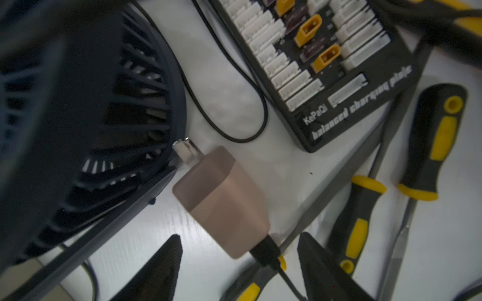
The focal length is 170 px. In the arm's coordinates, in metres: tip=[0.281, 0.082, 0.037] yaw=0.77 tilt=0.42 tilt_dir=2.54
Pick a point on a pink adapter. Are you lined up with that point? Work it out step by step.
Pink adapter: at (224, 201)
Spot straight below the gripper: (239, 244)
Gap right in the image ≈ -0.007 m
Gap up in the image ≈ 0.027 m
Image right, in the arm's axes = (cos(yaw), sin(yaw)) = (cos(0.77), sin(0.77)) = (0.718, 0.696)
Image up, in the arm's axes = (-sin(yaw), cos(yaw)) = (-0.696, 0.718)
Move = gap right · image right + gap up · image up = -0.007 · (0.718, 0.696) + 0.027 · (-0.696, 0.718) = (-0.024, 0.015) m
New position = tip + move = (0.281, 0.082) + (-0.024, 0.015) = (0.257, 0.097) m
Length of the move = √((-0.024)² + 0.015²) = 0.028 m
Lined up (within 0.02 m)? 0.028 ≥ 0.02, so no
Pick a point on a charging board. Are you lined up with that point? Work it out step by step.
Charging board: at (326, 64)
Spot straight below the gripper: (239, 244)
Gap right in the image ≈ 0.045 m
Gap up in the image ≈ 0.093 m
Image right, in the arm's axes = (cos(yaw), sin(yaw)) = (cos(0.77), sin(0.77)) = (0.718, 0.696)
Image up, in the arm's axes = (-sin(yaw), cos(yaw)) = (-0.696, 0.718)
Move = gap right · image right + gap up · image up = 0.045 · (0.718, 0.696) + 0.093 · (-0.696, 0.718) = (-0.032, 0.098) m
New position = tip + move = (0.281, 0.082) + (-0.032, 0.098) = (0.249, 0.180) m
Length of the move = √((-0.032)² + 0.098²) = 0.103 m
Lined up (within 0.02 m)? 0.103 ≥ 0.02, so no
